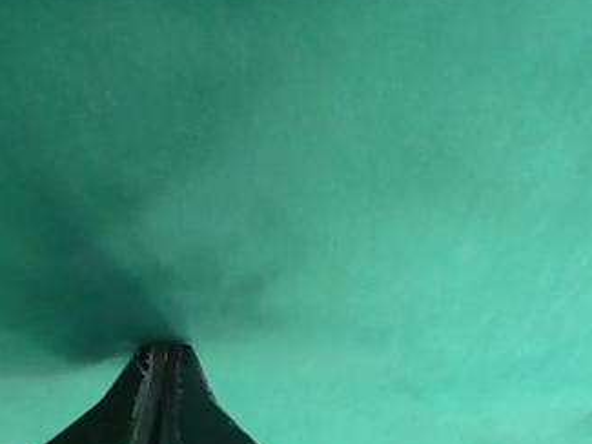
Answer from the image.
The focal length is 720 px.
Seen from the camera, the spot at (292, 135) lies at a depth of 0.101 m.
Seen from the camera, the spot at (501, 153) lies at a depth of 0.115 m.
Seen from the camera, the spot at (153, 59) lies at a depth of 0.085 m.
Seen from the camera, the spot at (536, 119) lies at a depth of 0.110 m.
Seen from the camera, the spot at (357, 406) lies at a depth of 0.189 m.
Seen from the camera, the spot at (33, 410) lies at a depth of 0.151 m.
